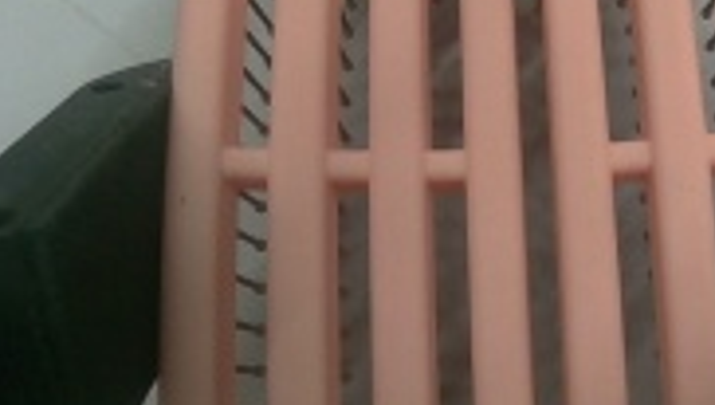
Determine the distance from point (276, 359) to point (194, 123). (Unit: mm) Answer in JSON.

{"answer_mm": 23}

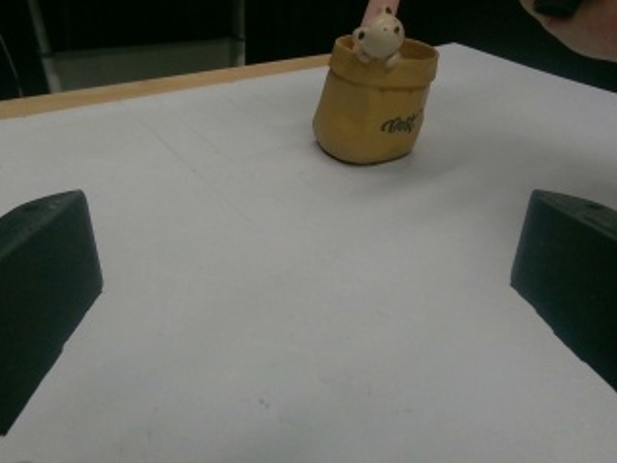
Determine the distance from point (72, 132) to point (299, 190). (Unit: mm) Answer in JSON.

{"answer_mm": 190}

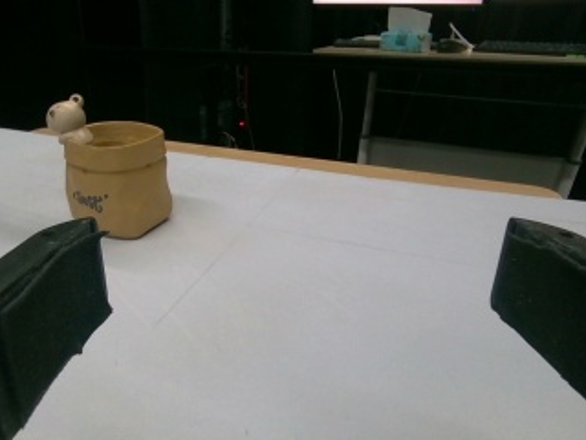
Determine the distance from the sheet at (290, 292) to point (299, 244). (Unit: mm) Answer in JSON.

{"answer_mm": 61}

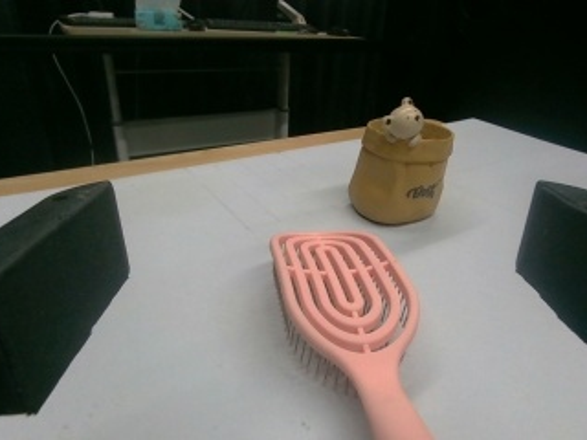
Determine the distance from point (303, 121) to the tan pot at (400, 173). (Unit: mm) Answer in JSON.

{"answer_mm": 1973}

